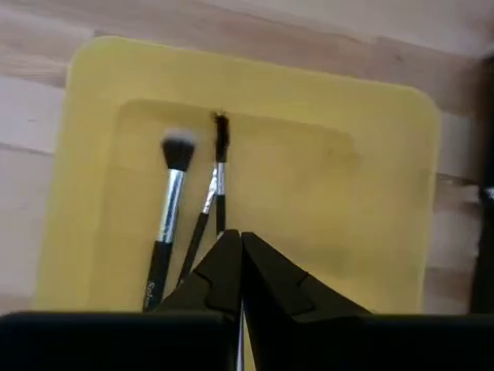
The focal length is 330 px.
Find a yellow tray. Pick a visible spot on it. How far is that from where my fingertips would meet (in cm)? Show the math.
Where the fingertips would meet: pixel (242, 245), depth ≈ 10.9 cm
Yellow tray: pixel (363, 207), depth ≈ 23.7 cm
Ahead = object depth - fingertip depth = 23.7 - 10.9 = 12.8 cm
Right of the fingertips ≈ 9.9 cm
Down from the fingertips ≈ -0.5 cm
Straight-line distance = sqrt(ahead^2 + right^2 + down^2) = sqrt(12.8^2 + 9.9^2 + (-0.5)^2) = 16.2 cm
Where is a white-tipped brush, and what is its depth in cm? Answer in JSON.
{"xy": [170, 196], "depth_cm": 22.3}
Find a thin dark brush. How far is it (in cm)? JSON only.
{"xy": [220, 175], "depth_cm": 22.6}
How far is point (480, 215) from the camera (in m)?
0.246
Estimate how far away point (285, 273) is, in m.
0.074
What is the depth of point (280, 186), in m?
0.233
